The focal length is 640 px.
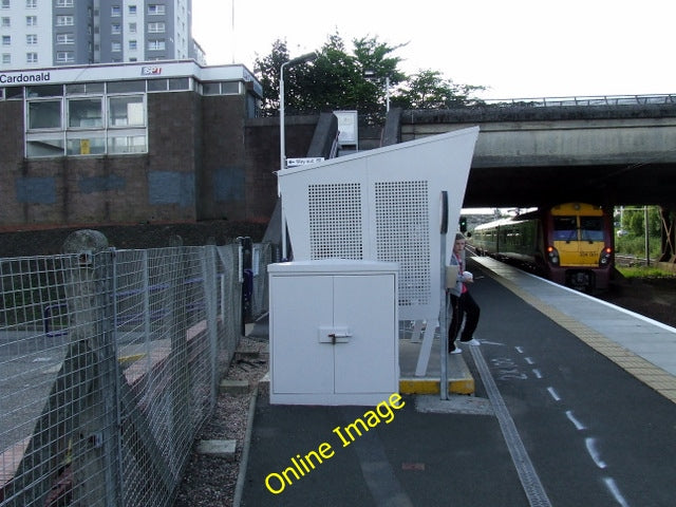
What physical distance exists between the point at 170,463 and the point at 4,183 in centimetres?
3120

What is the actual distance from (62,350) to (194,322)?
2769 millimetres

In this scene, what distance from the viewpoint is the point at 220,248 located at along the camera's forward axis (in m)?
8.16

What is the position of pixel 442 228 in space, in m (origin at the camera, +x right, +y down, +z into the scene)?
(1.09, -0.26, 6.74)

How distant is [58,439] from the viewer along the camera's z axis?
2885mm

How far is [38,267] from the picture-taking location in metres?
2.60

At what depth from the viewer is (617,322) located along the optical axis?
11.6 meters

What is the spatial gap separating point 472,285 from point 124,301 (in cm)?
1675

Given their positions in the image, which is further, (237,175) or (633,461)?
(237,175)

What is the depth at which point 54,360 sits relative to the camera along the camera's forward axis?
3.06 metres

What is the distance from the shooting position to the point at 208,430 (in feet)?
19.5

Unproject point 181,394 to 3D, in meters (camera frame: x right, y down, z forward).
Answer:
(-1.23, 1.10, 5.04)

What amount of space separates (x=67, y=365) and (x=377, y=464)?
2964 mm

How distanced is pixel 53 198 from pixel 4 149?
11.5 feet

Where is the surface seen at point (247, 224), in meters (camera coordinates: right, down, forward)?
(-3.79, -1.22, 27.02)

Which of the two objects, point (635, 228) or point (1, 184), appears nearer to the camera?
point (1, 184)

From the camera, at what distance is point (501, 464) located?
5109mm

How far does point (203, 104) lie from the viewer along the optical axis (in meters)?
30.7

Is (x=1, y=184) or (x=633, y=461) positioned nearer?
(x=633, y=461)

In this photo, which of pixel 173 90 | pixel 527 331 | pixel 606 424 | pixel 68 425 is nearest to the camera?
pixel 68 425

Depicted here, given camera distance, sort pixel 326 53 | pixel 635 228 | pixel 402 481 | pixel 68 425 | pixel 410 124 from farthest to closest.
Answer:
pixel 635 228 > pixel 326 53 > pixel 410 124 > pixel 402 481 > pixel 68 425

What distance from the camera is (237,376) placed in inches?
315

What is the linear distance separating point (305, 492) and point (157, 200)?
2701cm
